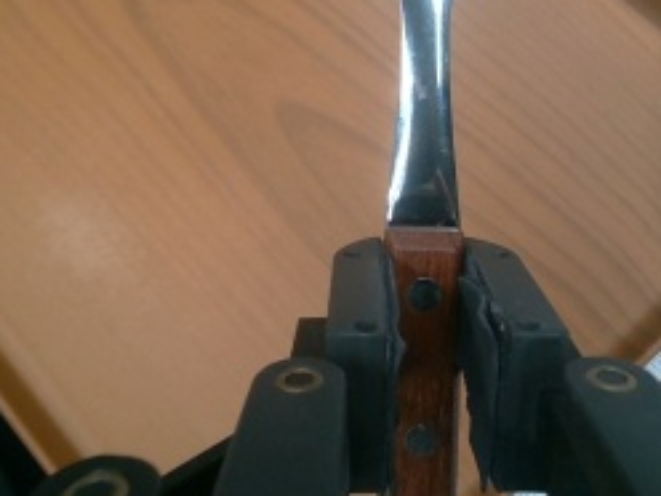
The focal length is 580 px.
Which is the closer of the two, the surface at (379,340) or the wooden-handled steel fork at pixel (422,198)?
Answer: It's the surface at (379,340).
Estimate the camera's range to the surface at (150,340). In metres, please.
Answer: 0.222 metres or so.
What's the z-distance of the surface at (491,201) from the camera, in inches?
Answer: The depth is 7.9 inches.
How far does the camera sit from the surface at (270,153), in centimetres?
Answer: Estimated at 22.1 centimetres.
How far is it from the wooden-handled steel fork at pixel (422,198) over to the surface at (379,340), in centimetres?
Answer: The distance is about 3.4 centimetres.
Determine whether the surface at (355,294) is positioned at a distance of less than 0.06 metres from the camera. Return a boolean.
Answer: False
